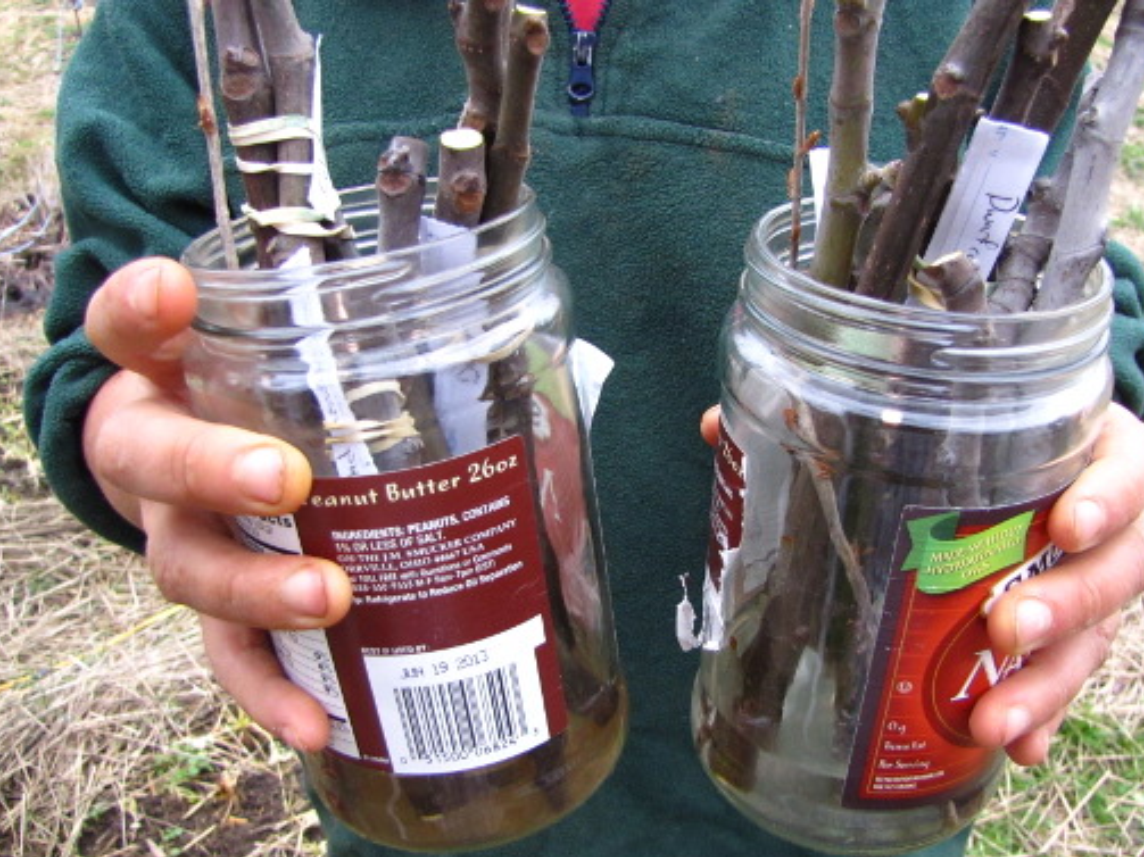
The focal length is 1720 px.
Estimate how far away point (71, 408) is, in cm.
54.1
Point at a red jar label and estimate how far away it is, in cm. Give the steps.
Pixel: (430, 614)
Opposite edges: (415, 469), (446, 771)
Apparent size = √((446 - 415)² + (771 - 469)²) = 304 px
Actual size ≈ 7.7 cm
Distance from the camera = focal length × actual size / apparent size = 1720 × 7.7 / 304 = 43.6 cm
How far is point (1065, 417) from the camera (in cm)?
44.9
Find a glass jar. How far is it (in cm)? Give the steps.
Pixel: (428, 521)
Opposite edges: (355, 189), (506, 839)
Apparent size = √((506 - 355)² + (839 - 189)²) = 667 px
Actual size ≈ 17.0 cm
Distance from the camera = focal length × actual size / apparent size = 1720 × 17.0 / 667 = 43.8 cm
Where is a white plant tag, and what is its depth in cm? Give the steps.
Pixel: (321, 171)
Opposite edges: (317, 39), (328, 219)
Apparent size = √((328 - 317)² + (219 - 39)²) = 180 px
Actual size ≈ 4.3 cm
Distance from the camera = focal length × actual size / apparent size = 1720 × 4.3 / 180 = 41.1 cm
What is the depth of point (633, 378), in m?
0.571
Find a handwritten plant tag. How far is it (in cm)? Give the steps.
Pixel: (988, 192)
Opposite edges: (933, 260), (1020, 126)
Apparent size = √((1020 - 933)² + (260 - 126)²) = 160 px
Actual size ≈ 3.7 cm
Distance from the camera = focal length × actual size / apparent size = 1720 × 3.7 / 160 = 39.8 cm
